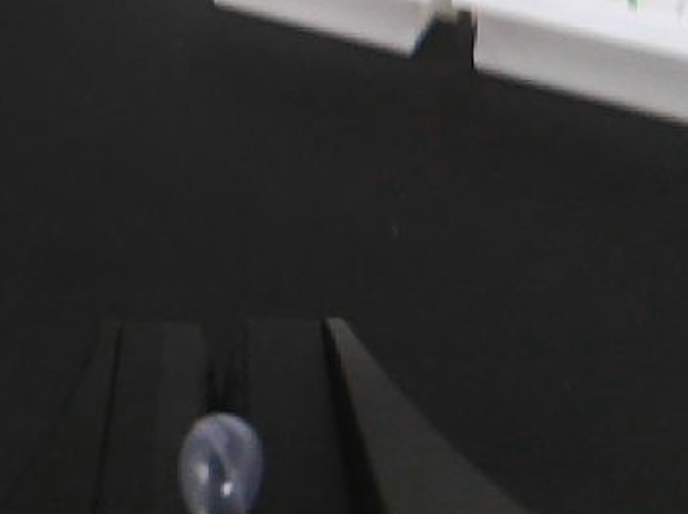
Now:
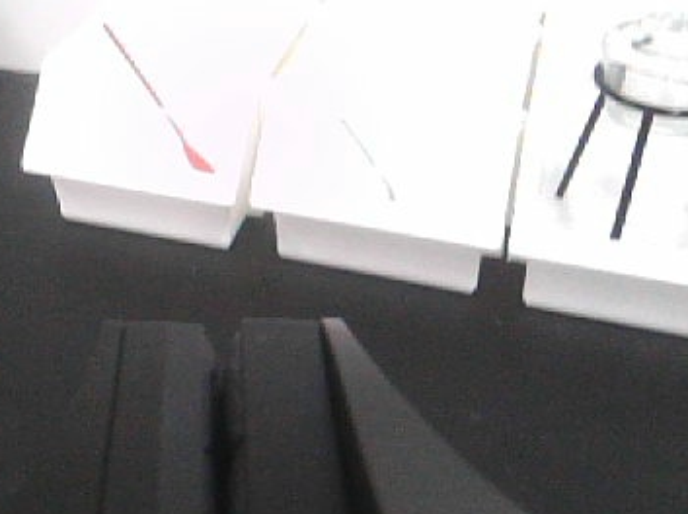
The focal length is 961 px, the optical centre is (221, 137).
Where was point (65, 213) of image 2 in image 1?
out of view
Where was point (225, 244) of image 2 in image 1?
[407, 50]
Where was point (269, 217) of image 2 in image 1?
[466, 20]
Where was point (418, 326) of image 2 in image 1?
[647, 169]
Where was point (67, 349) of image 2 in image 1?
[210, 148]
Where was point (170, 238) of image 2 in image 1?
[338, 37]
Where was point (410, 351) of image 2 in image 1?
[637, 198]
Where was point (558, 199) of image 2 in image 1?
out of view
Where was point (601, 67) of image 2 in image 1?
out of view
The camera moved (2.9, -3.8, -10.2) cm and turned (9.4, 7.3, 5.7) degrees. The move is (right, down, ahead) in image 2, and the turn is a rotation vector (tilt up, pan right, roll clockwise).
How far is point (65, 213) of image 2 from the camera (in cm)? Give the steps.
In image 1: out of view, so can't triangulate
Depth by eye ≈ 67.8 cm
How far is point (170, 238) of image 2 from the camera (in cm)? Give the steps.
In image 1: (338, 37)
Lens distortion: small
Corrected for the turn = (338, 37) rotated by (-9.4, -7.3, -5.7) degrees = (212, 190)
Disparity in y = 190 - 238 = -48 px
Pixels from centre = 190 - 137 = 53 px
Depth = (focal length × move down - pixels from centre × move ahead) / disparity = (961 × (-3.8) - 53 × (-10.2)) / (-48) = (-3651.8 - (-540.6)) / (-48) = -3111.2 / (-48) = 64.8 cm
